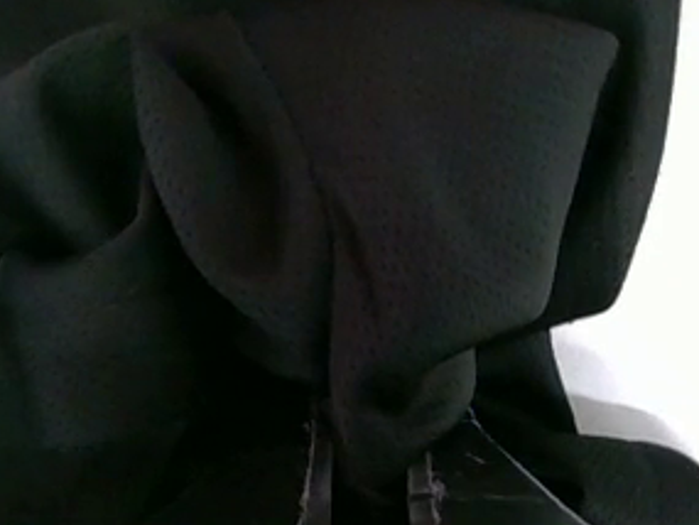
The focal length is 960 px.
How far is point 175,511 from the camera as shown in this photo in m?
0.085

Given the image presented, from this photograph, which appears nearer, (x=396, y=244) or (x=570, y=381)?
(x=396, y=244)

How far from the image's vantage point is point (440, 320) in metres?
0.112

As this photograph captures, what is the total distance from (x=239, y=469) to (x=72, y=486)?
0.180 ft

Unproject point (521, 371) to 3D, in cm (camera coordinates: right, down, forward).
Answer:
(2.5, 1.6, 13.8)

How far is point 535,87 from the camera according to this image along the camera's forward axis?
0.412ft

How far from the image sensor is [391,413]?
0.353 ft

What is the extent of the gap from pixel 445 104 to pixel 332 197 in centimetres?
2.0

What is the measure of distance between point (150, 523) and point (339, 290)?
41 mm

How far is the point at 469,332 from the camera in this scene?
0.113 m

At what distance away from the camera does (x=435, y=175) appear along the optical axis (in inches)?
4.76

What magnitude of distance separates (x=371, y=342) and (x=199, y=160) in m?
0.037

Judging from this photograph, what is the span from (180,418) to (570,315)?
5.9 cm

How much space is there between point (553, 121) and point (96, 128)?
0.216 ft

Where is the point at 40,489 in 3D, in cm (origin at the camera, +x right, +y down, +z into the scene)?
(-4.6, 3.3, 14.4)

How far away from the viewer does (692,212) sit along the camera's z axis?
140 mm

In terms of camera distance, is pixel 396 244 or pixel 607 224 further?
pixel 607 224

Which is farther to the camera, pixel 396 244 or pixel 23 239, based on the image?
pixel 23 239

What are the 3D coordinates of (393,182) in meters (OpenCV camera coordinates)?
(0.006, -0.010, 0.120)

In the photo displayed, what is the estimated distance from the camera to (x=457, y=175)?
0.121m

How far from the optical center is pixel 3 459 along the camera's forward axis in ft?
0.486
